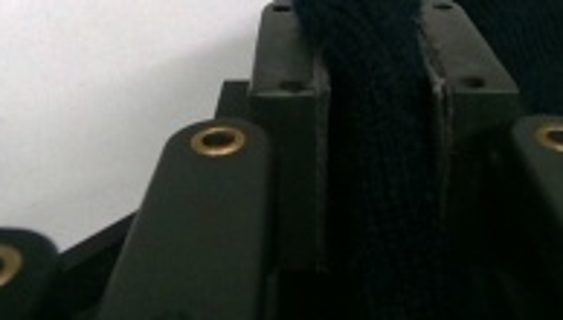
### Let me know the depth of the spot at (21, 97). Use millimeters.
114

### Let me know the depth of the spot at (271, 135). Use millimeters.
84

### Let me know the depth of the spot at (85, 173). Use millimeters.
110

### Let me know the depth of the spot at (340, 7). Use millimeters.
94

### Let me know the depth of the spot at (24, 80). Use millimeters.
115

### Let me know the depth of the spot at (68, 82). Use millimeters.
116

